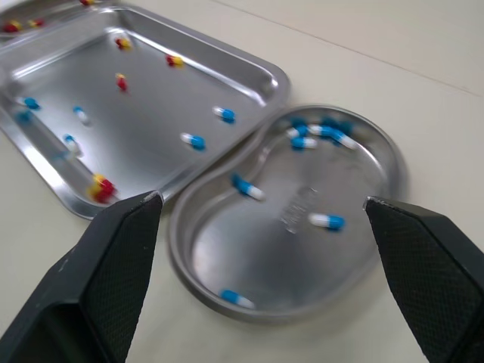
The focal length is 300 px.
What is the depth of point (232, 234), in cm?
19.5
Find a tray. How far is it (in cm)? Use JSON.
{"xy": [246, 246], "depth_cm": 19.0}
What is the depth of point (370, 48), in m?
0.32
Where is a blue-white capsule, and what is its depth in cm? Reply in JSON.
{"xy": [229, 295], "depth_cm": 16.7}
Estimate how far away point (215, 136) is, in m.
0.25
